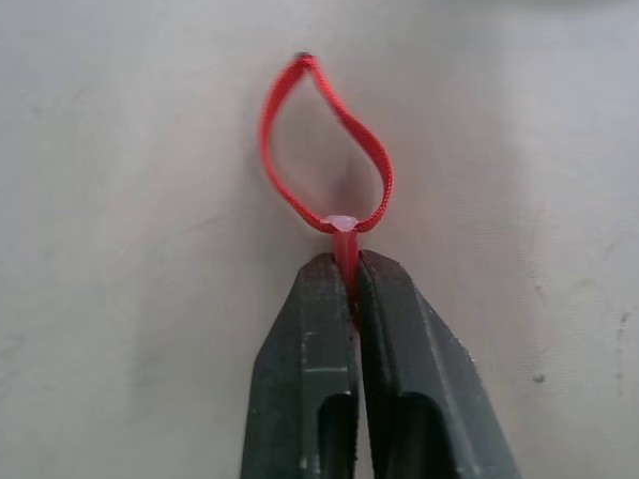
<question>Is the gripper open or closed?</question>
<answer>The gripper is closed, with its jaws pinching the base of a red loop.</answer>
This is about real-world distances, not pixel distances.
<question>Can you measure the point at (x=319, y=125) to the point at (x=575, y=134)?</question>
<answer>2.9 inches</answer>
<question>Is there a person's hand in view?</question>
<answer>No, there is no hand in view.</answer>
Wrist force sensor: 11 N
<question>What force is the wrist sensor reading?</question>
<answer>11 N</answer>
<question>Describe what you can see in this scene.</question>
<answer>A thin red loop of cord or ribbon is at the tips of a dark gripper. Behind it is a plain, light grey surface with a few small dark marks. A blurry darker shape shows at the top edge of the view.</answer>
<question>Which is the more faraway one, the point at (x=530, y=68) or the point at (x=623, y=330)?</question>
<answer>The point at (x=530, y=68)</answer>
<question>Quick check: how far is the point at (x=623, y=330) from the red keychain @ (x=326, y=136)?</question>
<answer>3.5 inches</answer>
